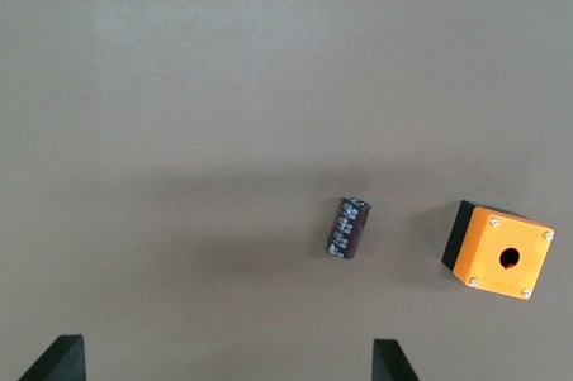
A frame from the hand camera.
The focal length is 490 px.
Is the block located at (497, 247) beyond where the jaws end up after a 20 centimeters advance along their pointing direction?
Yes.
